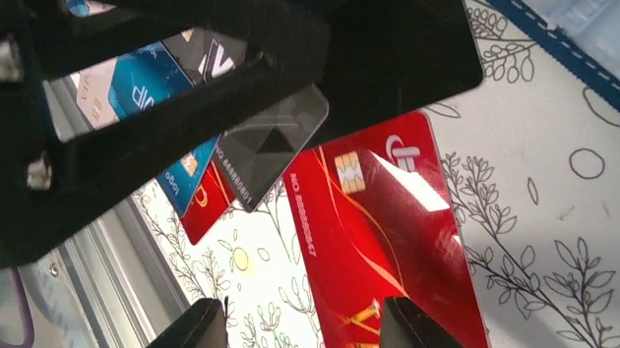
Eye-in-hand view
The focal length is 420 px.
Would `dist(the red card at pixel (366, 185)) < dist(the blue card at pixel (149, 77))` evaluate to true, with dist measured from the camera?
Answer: Yes.
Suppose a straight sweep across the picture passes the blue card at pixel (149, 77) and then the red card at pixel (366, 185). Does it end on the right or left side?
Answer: Right.
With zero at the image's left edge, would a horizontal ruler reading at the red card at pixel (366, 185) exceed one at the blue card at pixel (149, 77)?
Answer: Yes.
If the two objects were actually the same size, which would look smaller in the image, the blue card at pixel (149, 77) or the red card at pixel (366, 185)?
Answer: The blue card.
